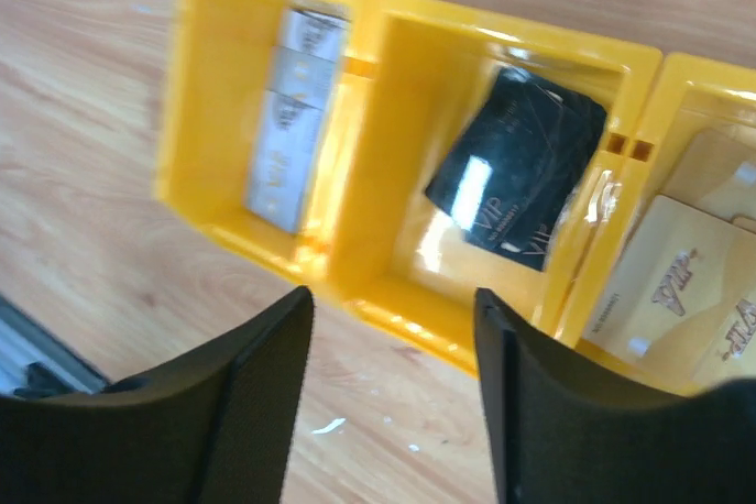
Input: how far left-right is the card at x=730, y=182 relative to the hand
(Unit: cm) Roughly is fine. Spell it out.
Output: fifteen centimetres right
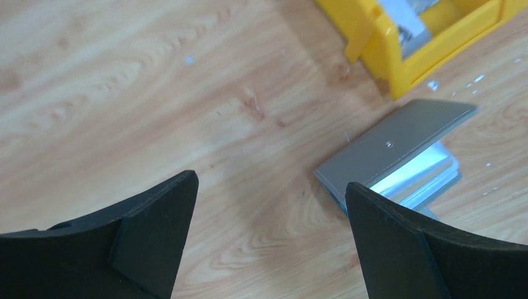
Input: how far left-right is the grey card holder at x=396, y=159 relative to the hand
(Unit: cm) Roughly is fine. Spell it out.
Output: nine centimetres right
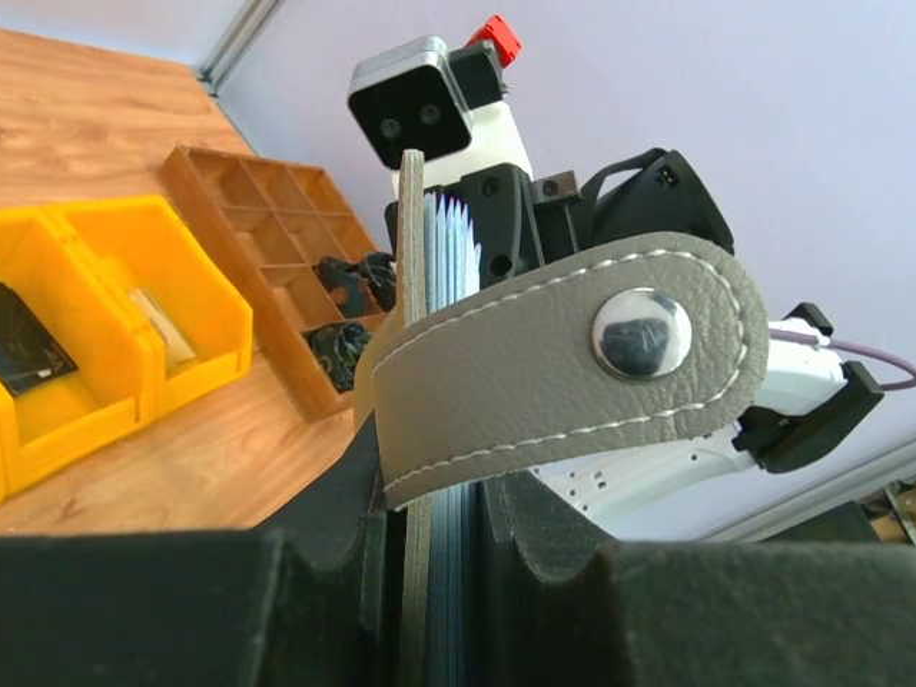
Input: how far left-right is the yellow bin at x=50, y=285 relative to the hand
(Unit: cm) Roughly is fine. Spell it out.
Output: thirty-one centimetres left
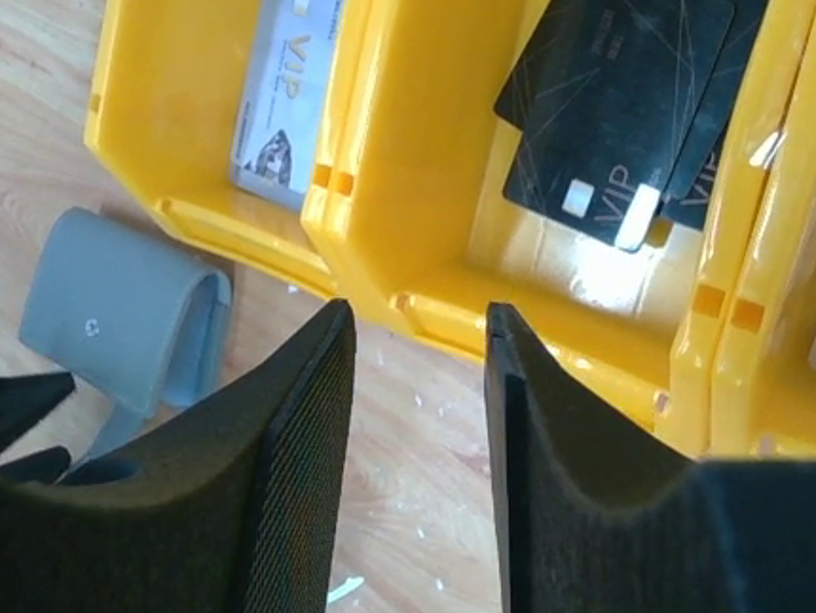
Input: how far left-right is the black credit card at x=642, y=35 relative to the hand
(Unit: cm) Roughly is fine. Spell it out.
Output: seven centimetres right
